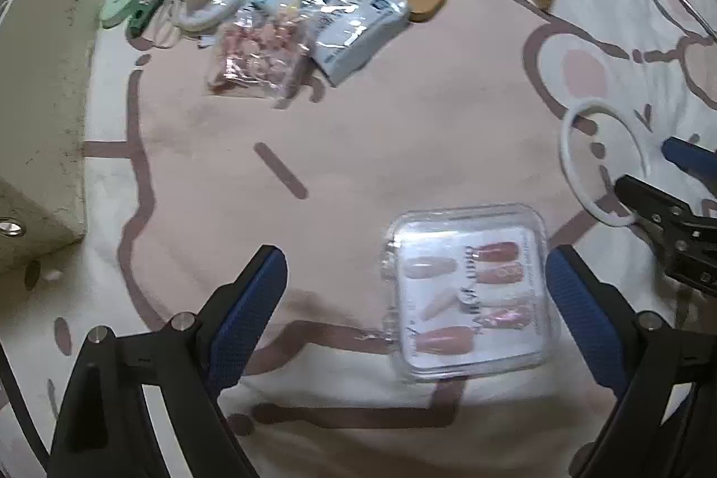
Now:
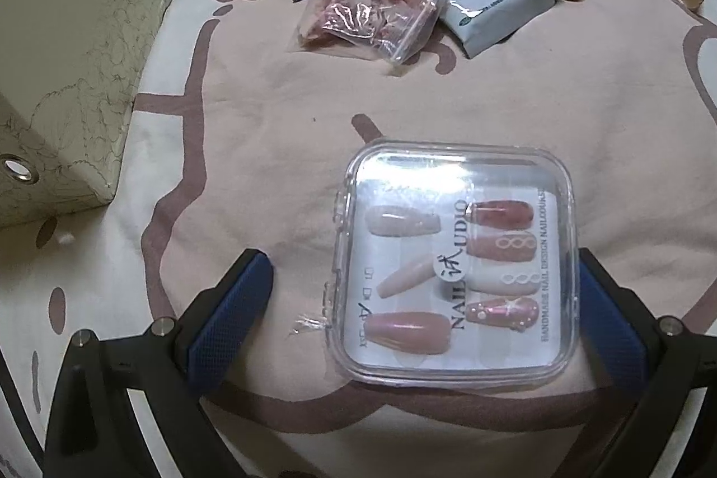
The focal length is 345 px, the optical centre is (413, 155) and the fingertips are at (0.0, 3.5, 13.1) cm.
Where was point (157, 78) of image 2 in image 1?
[100, 126]
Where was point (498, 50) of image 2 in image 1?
[357, 76]
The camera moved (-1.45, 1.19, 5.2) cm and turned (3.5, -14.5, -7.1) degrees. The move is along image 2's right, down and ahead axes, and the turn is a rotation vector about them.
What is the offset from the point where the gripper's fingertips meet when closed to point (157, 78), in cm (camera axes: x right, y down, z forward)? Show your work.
In image 1: (100, 126)
Lens distortion: too large to triangulate
Estimated depth ≈ 14.7 cm
Right of the camera ≈ -14.0 cm
Down from the camera ≈ -4.3 cm
Offset = (right, down, depth) − fingertips = (-14.0, -4.3, 14.7) − (0.0, 3.5, 13.1) = (-14.0, -7.8, 1.6) cm
Between the fingers? no
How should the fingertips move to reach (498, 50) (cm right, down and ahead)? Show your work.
In image 1: (357, 76)
Lens distortion: small
Without the rotation = (357, 76) rotated by (-3.5, 14.5, 7.1) degrees = (454, 98)
Shift in y = 98 − 50 = 48 px
Pixels from centre = 98 − 155 = -57 px
Depth = (focal length × move down − pixels from centre × move ahead) / shift = (345 × 1.19 − (-57) × 5.2) / 48 = (410.55 − (-296.4)) / 48 = 706.95 / 48 = 14.7 cm
Right of the camera ≈ 3.9 cm
Down from the camera ≈ -4.8 cm
Offset = (right, down, depth) − fingertips = (3.9, -4.8, 14.7) − (0.0, 3.5, 13.1) = (3.9, -8.3, 1.6) cm
Between the fingers? no
